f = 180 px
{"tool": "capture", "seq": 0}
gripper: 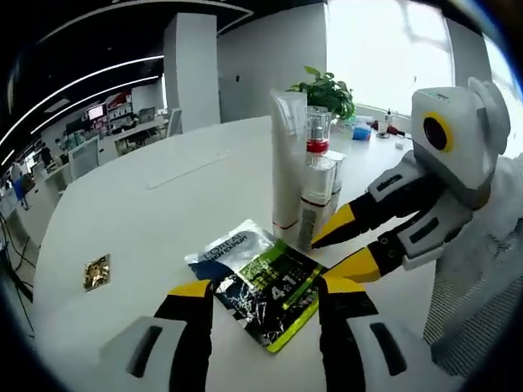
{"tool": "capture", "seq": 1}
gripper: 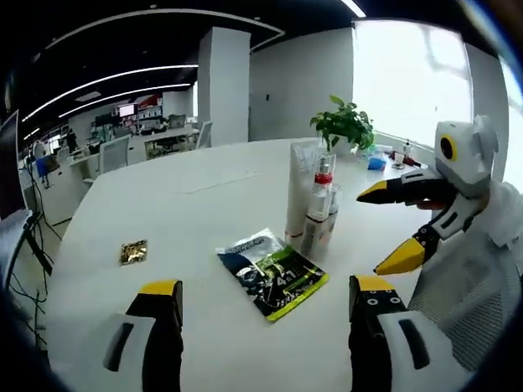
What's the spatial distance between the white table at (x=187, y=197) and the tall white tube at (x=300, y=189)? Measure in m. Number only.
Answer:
0.35
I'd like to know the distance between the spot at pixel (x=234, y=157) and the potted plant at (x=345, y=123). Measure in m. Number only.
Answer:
0.62
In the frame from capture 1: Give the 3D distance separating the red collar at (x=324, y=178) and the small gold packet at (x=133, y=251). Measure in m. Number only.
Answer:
0.38
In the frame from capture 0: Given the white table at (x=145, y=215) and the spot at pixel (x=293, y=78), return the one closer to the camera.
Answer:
white table at (x=145, y=215)
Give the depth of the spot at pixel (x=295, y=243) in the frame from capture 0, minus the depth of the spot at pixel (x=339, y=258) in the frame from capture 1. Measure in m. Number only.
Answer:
-0.06
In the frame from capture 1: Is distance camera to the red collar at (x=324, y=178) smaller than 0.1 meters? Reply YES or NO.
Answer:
NO
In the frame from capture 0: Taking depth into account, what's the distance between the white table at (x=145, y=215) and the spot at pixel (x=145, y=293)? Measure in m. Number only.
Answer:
0.18
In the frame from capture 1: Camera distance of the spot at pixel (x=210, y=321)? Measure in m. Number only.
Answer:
0.18
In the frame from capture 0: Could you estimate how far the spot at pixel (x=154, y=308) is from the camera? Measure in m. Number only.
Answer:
0.15
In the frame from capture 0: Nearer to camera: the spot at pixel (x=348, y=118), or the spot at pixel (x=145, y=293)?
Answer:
spot at pixel (x=145, y=293)
